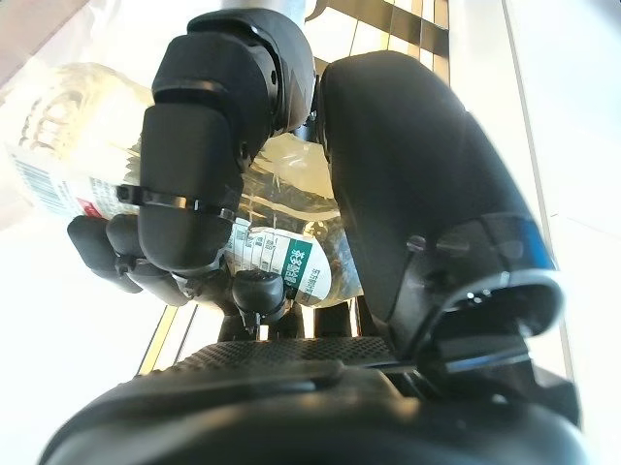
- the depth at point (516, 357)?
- 4.6 centimetres
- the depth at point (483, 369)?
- 4.7 centimetres
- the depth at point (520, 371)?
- 4.6 centimetres
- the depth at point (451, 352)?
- 4.8 centimetres
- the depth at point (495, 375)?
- 4.7 centimetres
